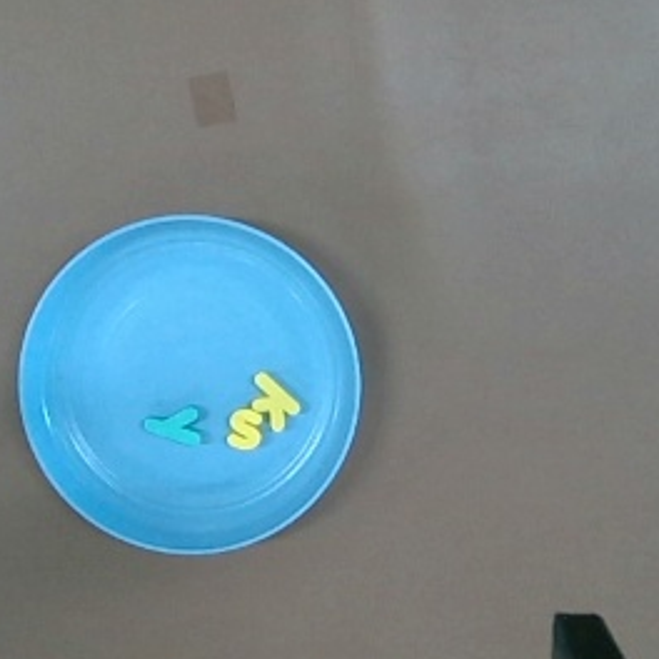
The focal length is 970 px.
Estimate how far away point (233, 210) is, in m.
0.57
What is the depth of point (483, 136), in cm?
57.0
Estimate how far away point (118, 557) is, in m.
0.59
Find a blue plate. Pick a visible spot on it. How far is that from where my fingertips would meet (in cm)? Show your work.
Where the fingertips would meet: pixel (271, 636), depth ~ 16.4 cm
Blue plate: pixel (165, 328), depth ~ 57.5 cm
Forward = object depth - fingertip depth = 57.5 - 16.4 = 41.1 cm
Right of the fingertips ~ -8.8 cm
Down from the fingertips ~ -2.8 cm
Straight-line distance = sqrt(forward**2 + right**2 + down**2) = sqrt(41.1**2 + (-8.8)**2 + (-2.8)**2) = 42.1 cm
